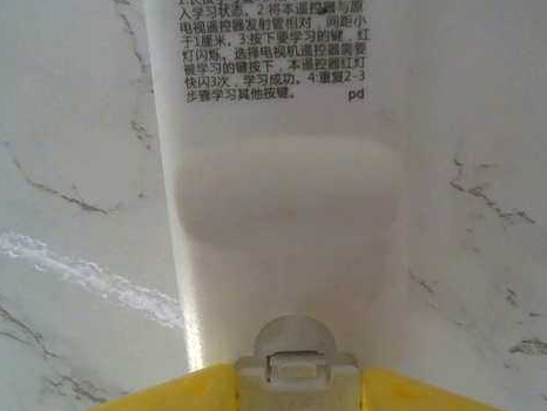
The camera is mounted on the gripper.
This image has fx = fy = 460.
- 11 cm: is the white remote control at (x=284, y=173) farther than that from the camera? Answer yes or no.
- no
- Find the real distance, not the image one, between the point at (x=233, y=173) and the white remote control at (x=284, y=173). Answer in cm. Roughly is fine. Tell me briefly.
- About 1 cm.
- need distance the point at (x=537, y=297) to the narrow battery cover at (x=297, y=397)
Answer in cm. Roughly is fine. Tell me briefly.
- Approximately 6 cm.
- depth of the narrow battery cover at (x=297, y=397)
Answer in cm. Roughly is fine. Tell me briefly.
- Around 9 cm.
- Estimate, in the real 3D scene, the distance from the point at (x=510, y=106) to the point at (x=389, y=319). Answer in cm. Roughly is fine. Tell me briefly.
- Around 5 cm, point to point.
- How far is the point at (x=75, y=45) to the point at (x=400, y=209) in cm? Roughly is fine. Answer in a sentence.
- It comes to 8 cm.
